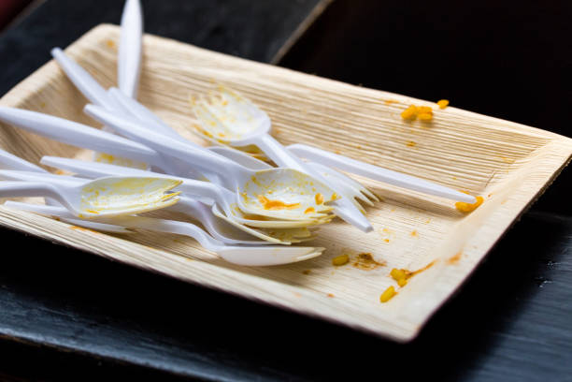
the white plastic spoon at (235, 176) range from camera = 52.0 cm.
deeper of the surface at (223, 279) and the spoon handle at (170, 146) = The spoon handle at (170, 146).
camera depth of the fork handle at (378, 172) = 54.1 cm.
